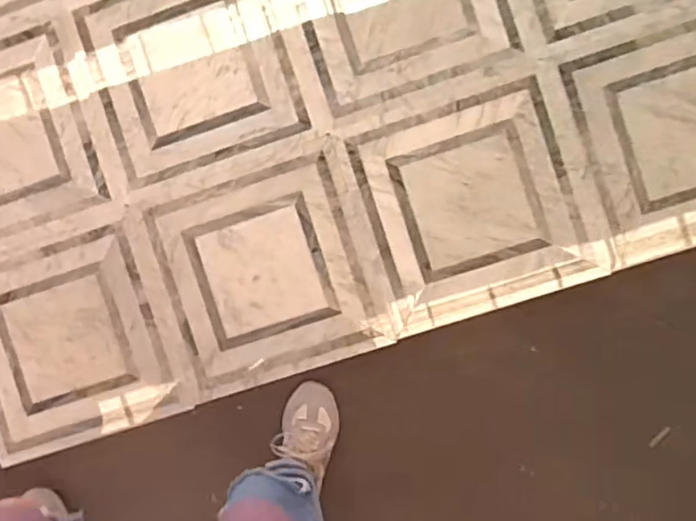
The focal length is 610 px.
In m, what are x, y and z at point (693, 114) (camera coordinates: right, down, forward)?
(0.590, -0.251, 1.115)

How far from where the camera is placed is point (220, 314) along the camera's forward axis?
1121mm

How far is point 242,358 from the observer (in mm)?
1123

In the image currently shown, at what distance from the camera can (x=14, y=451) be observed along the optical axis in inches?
43.82

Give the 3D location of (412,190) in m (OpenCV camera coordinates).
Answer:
(0.114, -0.127, 1.131)

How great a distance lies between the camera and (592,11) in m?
1.145

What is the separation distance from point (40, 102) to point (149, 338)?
19.59 inches

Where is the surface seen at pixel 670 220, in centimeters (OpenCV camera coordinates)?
(56.2, -6.9, 113.1)

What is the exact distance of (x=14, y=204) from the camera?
1.131m

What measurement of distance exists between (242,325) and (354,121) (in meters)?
0.428

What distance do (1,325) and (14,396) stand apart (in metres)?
0.138

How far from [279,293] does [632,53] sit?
75.3 centimetres

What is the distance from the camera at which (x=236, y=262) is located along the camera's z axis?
1.126 metres

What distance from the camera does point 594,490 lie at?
112.2cm

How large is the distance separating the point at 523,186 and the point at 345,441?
56.7 centimetres

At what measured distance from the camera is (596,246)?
1.116 meters

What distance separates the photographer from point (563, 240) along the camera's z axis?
1.121 meters

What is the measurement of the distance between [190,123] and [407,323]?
0.545 m
